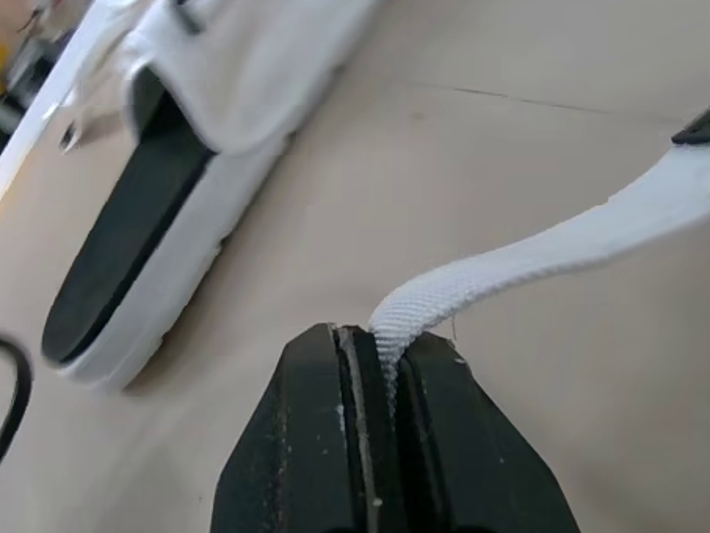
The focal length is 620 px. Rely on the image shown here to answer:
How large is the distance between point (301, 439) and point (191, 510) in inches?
5.75

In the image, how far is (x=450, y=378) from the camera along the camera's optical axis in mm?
74

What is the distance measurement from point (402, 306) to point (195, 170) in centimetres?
16.7

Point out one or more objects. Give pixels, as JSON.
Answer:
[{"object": "strap", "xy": [557, 242]}]

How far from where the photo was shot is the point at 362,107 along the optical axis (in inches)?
9.24

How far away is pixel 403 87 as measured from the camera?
225 millimetres

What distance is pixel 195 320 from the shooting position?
9.51 inches

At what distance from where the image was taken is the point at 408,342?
0.081 metres

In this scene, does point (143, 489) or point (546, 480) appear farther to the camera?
point (143, 489)

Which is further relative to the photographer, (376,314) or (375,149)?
(375,149)

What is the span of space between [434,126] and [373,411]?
0.492 ft

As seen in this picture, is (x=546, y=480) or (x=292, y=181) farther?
(x=292, y=181)

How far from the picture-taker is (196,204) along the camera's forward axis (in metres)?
0.230

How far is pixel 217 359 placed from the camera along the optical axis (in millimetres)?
219

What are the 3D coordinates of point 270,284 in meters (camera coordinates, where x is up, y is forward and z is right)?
(-0.006, 0.219, -0.031)

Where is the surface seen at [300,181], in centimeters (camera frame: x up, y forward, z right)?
(3.3, 23.7, -2.1)

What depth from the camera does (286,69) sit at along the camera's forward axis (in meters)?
0.244

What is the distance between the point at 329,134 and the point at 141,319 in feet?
0.332
